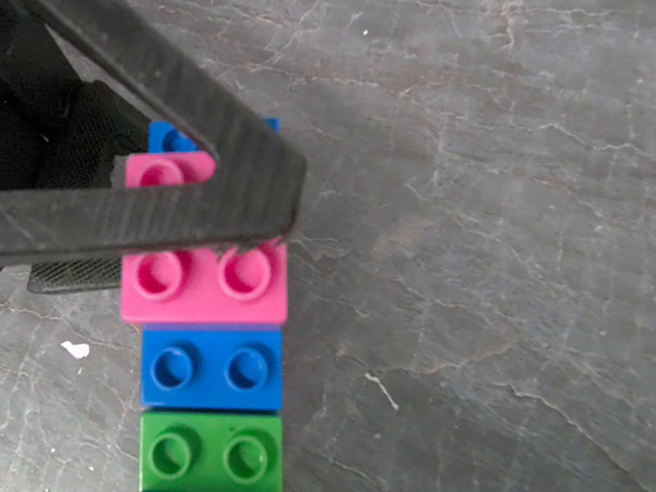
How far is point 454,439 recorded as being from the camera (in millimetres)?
189

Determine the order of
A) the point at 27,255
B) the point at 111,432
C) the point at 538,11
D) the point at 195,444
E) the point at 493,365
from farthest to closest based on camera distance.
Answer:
1. the point at 538,11
2. the point at 493,365
3. the point at 111,432
4. the point at 195,444
5. the point at 27,255

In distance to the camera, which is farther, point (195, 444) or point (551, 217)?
point (551, 217)

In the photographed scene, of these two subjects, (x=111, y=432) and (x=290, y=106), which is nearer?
(x=111, y=432)

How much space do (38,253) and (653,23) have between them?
26.1 cm

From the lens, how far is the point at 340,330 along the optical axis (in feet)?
0.642

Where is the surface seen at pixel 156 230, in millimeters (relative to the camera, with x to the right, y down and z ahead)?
(-29, -2, 82)

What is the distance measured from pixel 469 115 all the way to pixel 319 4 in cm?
8.0

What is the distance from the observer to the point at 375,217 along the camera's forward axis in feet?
0.692

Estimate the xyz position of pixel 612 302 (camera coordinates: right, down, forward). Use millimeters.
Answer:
(97, 20, 212)

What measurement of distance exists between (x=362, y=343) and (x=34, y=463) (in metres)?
0.129

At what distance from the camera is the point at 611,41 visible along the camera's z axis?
247 mm

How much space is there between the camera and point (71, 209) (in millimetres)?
77

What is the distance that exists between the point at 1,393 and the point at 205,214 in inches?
5.76

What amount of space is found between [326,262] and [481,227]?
6.0 cm

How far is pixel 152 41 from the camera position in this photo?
3.33 inches

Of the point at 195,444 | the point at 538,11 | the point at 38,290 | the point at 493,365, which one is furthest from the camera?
the point at 538,11

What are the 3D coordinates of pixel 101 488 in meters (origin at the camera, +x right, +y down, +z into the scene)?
(-0.081, 0.082, 0.165)

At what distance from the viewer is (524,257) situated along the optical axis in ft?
0.700

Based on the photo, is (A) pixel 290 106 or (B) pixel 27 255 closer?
(B) pixel 27 255

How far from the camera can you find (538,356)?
202 millimetres

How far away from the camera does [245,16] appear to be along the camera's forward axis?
0.764 feet

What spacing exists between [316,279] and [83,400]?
0.099m
